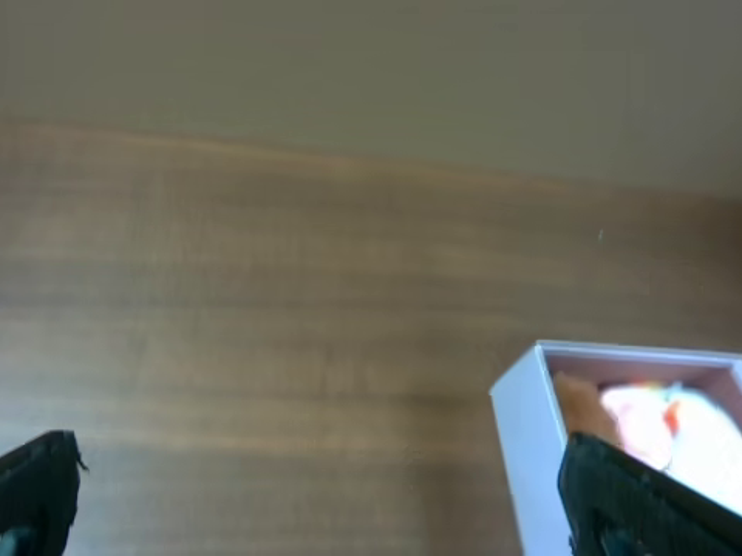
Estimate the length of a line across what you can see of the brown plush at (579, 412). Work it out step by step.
Real size ≈ 3.2 cm
Endpoints: (562, 418), (602, 405)
Size in pixels = √((602 − 562)² + (418 − 405)²) = 42 px
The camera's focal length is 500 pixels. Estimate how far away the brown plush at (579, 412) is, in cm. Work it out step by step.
Distance = focal length × real size / size in pixels = 500 × 3.2 / 42 = 38.1 cm
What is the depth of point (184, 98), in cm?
58.3
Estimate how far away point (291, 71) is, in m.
0.559
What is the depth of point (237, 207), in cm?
56.5
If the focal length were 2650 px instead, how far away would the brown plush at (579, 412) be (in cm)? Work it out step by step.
Distance = focal length × real size / size in pixels = 2650 × 3.2 / 42 = 201.9 cm
